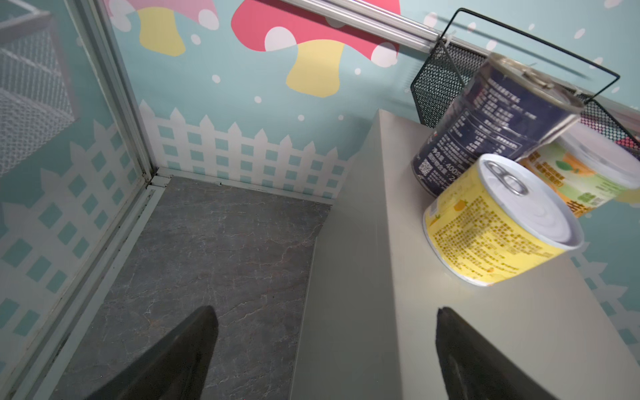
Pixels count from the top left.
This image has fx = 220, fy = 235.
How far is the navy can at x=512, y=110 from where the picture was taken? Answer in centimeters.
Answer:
15.9 centimeters
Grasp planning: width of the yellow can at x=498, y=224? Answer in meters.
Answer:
0.094 meters
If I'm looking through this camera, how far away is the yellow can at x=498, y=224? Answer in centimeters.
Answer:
14.0 centimeters
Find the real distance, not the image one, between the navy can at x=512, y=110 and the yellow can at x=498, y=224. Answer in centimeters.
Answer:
8.0 centimeters
